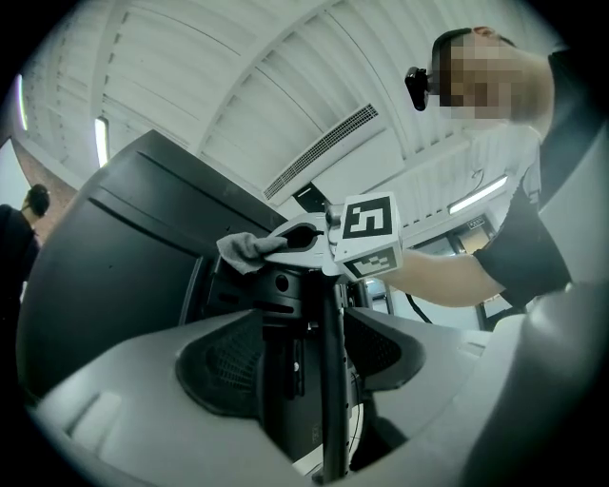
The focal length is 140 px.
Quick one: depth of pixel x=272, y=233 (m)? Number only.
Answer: 0.233
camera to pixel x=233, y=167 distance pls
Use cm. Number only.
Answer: 154.8
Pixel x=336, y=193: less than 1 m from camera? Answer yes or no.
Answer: no
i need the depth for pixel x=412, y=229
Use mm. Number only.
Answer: 2597
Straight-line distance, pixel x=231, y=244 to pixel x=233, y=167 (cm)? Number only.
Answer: 179.9
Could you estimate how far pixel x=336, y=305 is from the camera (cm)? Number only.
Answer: 26.7
